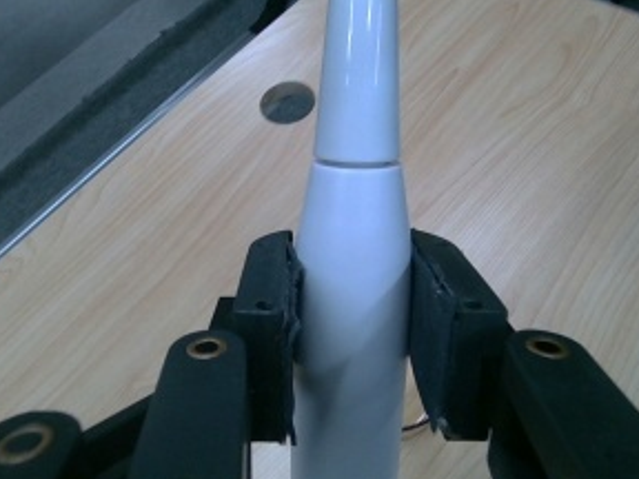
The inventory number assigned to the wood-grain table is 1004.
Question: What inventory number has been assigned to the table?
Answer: 1004

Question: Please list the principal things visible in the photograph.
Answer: Gripper, white tapered object, wood-grain surface

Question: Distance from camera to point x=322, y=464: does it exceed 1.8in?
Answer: Yes

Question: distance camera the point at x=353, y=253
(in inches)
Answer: 3.5in

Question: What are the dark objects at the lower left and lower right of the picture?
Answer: Gripper fingers

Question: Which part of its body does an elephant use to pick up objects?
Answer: Its trunk

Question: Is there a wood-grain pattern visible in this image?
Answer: Yes, there is.

